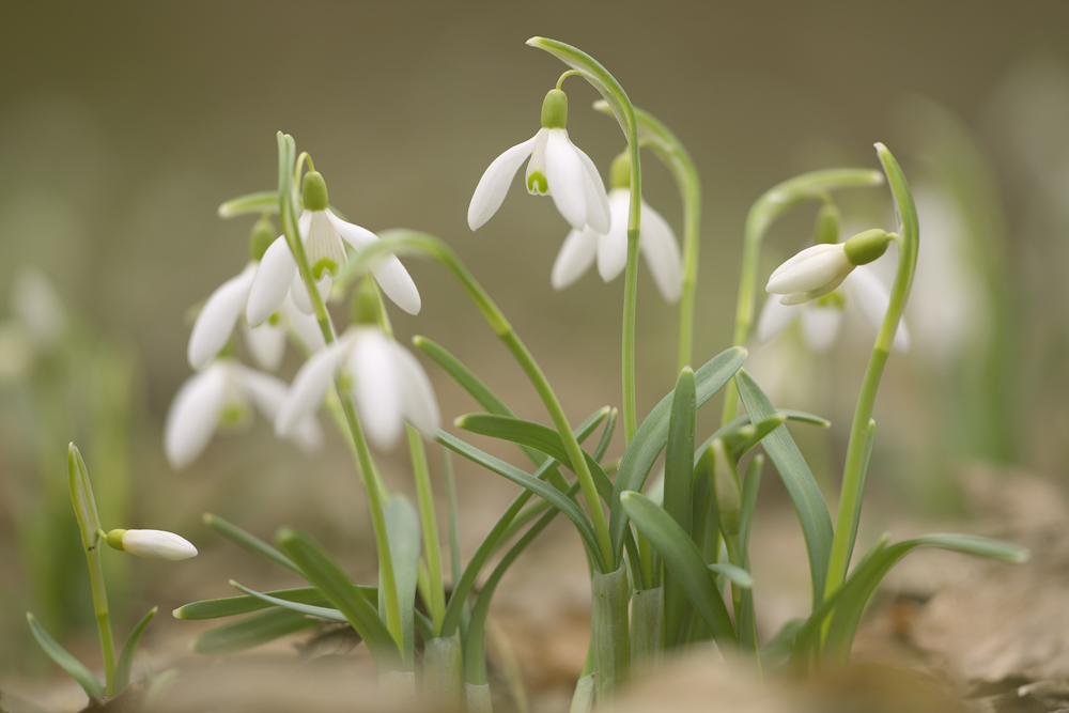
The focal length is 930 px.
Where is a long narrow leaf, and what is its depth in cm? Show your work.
Position in the image: (793, 484)
Edge pixels: (744, 369), (823, 598)
Size in the image = √((823 − 744)² + (598 − 369)²) = 242 px
Physical size ≈ 4.6 cm
Depth = focal length × physical size ÷ size in the image = 930 × 4.6 ÷ 242 = 17.7 cm
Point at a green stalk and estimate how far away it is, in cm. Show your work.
Position in the image: (342, 392)
Edge pixels: (278, 136), (402, 649)
Size in the image = √((402 − 278)² + (649 − 136)²) = 528 px
Physical size ≈ 8.9 cm
Depth = focal length × physical size ÷ size in the image = 930 × 8.9 ÷ 528 = 15.7 cm
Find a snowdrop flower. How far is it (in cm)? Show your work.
Position in the image: (321, 261)
Edge pixels: (257, 272), (396, 257)
Size in the image = √((396 − 257)² + (272 − 257)²) = 140 px
Physical size ≈ 2.5 cm
Depth = focal length × physical size ÷ size in the image = 930 × 2.5 ÷ 140 = 16.6 cm
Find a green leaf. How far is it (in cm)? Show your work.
Position in the image: (679, 491)
Edge pixels: (672, 640), (685, 367)
Size in the image = √((685 − 672)² + (640 − 367)²) = 273 px
Physical size ≈ 4.9 cm
Depth = focal length × physical size ÷ size in the image = 930 × 4.9 ÷ 273 = 16.7 cm
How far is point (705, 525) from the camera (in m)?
0.176
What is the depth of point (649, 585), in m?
0.173
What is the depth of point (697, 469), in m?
0.169
